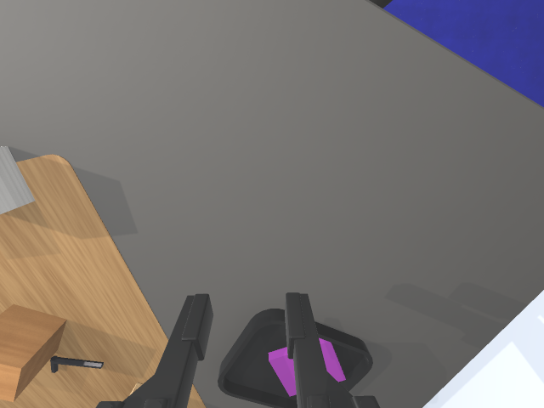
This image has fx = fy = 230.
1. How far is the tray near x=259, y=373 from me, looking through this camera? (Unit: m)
Roughly 0.229 m.
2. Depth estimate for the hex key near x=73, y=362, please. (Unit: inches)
Maybe 8.2 in.
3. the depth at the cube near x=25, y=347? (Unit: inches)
Its depth is about 6.5 in.
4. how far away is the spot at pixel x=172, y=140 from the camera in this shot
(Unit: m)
Roughly 0.146 m from the viewpoint.
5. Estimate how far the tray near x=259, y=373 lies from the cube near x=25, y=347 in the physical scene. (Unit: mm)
Close to 190 mm.
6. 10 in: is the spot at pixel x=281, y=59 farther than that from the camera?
No
